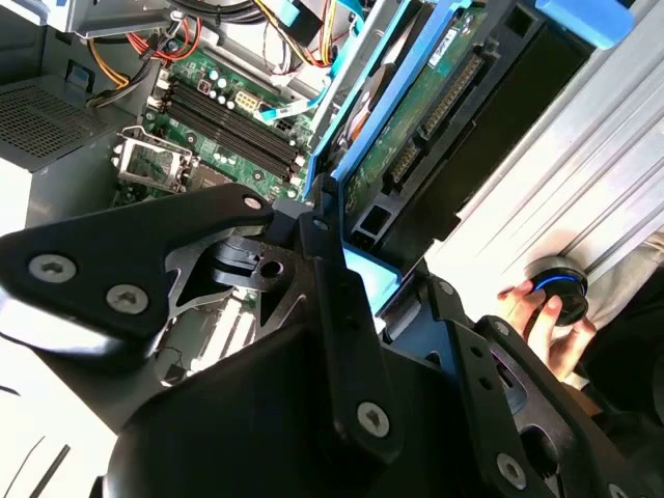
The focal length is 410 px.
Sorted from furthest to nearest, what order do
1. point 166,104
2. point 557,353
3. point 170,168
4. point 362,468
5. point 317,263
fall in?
point 557,353 → point 170,168 → point 166,104 → point 317,263 → point 362,468

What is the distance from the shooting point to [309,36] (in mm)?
188

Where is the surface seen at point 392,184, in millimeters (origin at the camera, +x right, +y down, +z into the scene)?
(18, -19, 122)

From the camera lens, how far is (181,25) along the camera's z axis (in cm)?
35.4

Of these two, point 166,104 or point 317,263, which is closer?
point 317,263

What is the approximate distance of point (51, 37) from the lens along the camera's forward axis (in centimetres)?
37.8

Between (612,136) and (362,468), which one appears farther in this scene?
(612,136)

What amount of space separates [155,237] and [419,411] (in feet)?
0.206

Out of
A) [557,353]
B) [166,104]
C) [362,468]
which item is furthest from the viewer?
[557,353]

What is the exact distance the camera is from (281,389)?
0.069 m

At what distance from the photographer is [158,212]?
0.090 metres

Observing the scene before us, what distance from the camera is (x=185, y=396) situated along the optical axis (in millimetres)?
61

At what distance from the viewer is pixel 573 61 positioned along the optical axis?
0.317 feet

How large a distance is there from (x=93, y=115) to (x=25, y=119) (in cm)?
6.2

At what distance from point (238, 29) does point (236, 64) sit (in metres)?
0.029

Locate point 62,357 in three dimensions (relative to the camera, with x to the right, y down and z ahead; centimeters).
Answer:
(-4.2, 1.7, 6.3)

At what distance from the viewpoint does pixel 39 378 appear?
0.203ft

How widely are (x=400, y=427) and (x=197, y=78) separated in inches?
15.22

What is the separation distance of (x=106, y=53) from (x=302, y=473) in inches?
17.33

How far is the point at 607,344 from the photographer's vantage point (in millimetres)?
709

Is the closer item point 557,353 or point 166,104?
point 166,104

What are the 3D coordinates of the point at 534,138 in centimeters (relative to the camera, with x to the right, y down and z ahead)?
(19.9, -10.6, 39.7)

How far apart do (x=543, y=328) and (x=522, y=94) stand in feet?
1.260
